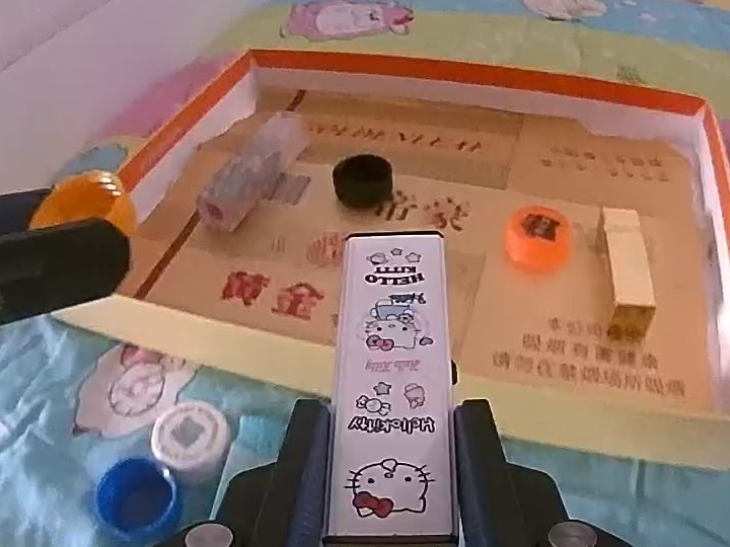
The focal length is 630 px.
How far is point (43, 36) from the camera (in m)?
0.343
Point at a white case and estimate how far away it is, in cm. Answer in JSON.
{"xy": [393, 506], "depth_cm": 10.8}
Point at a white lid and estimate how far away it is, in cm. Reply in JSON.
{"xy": [191, 438], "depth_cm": 20.7}
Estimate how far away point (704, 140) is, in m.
0.325
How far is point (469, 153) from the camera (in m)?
0.349
